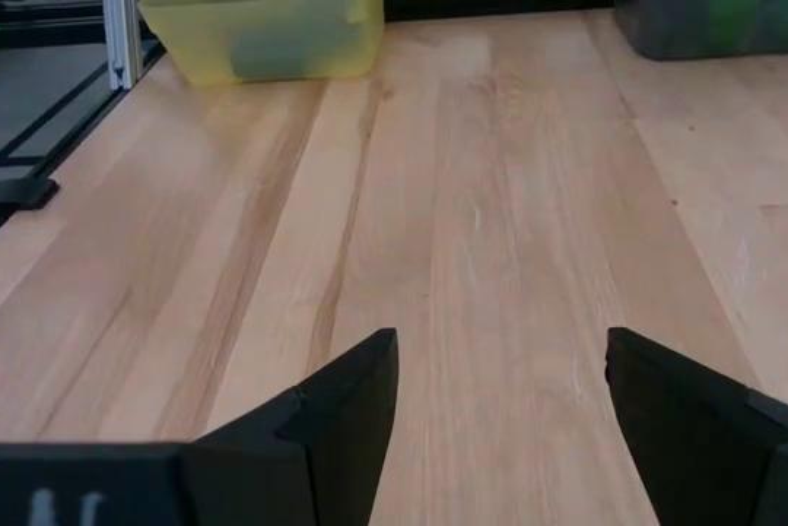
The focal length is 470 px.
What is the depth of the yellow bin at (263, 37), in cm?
37.8
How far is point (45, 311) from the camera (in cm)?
24.3
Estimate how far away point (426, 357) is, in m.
0.21
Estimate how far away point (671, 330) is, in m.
0.21
